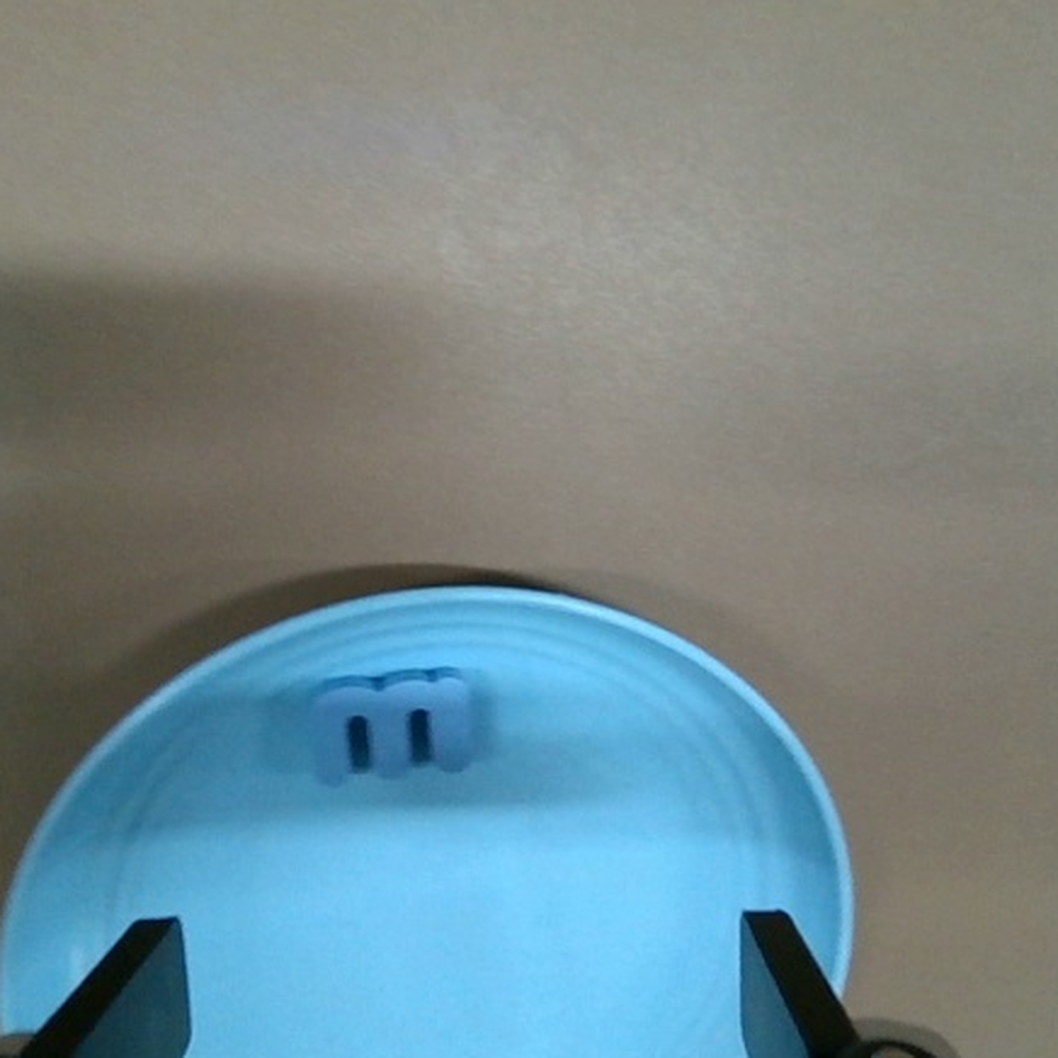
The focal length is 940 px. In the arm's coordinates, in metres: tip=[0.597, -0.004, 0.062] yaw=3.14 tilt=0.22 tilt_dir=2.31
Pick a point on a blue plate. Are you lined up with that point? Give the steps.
Blue plate: pixel (476, 962)
Going straight down, the gripper lands at: (440, 771)
Offset right in the picture: about 0.007 m
Offset up in the picture: about -0.055 m
Picture right, in the arm's axes = (cos(yaw), sin(yaw)) = (cos(3.14), sin(3.14)) = (-1.000, 0.002)
Picture up, in the arm's axes = (-sin(yaw), cos(yaw)) = (-0.002, -1.000)
Move = offset right * picture right + offset up * picture up = 0.007 * (-1.000, 0.002) + (-0.055) * (-0.002, -1.000) = (-0.007, 0.055) m
Goal = tip + move = (0.597, -0.004) + (-0.007, 0.055) = (0.590, 0.051) m
Distance to move = sqrt((-0.007)^2 + 0.055^2) = 0.055 m
Lined up (within 0.02 m)? 0.055 >= 0.02, so no
